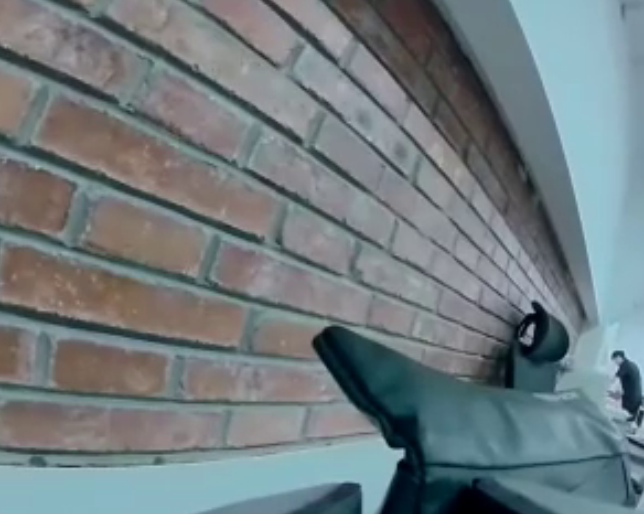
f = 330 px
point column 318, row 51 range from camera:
37.8 cm
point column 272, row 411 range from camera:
39.2 cm
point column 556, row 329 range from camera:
79.5 cm
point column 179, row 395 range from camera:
32.2 cm
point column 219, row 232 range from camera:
33.9 cm
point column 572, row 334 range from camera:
172.7 cm
